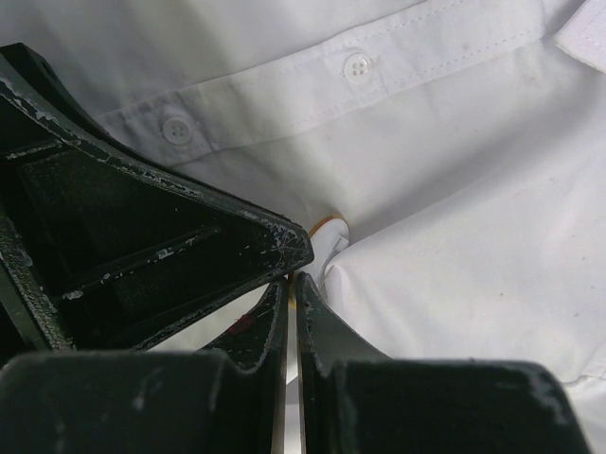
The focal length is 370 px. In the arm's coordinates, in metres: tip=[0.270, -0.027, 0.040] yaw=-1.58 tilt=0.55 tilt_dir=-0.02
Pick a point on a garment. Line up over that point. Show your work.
Garment: pixel (455, 151)
Where the gripper would land: (294, 257)
Gap right in the picture ≈ 0.068 m
Gap up in the picture ≈ 0.050 m
Picture right, in the arm's axes = (cos(yaw), sin(yaw)) = (cos(-1.58), sin(-1.58)) = (-0.009, -1.000)
Picture up, in the arm's axes = (-sin(yaw), cos(yaw)) = (1.000, -0.009)
Move = gap right × picture right + gap up × picture up = 0.068 × (-0.009, -1.000) + 0.050 × (1.000, -0.009) = (0.049, -0.068) m
Goal = tip + move = (0.270, -0.027) + (0.049, -0.068) = (0.319, -0.095) m
Distance to move = √(0.049² + (-0.068)²) = 0.084 m
Lined up before the move (within 0.02 m)? 0.084 ≥ 0.02, so no
